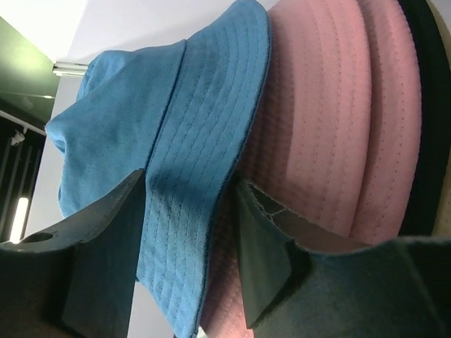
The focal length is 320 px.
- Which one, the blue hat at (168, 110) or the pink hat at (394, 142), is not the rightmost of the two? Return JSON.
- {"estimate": "the blue hat"}
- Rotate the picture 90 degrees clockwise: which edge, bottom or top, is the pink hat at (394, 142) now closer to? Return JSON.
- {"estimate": "bottom"}
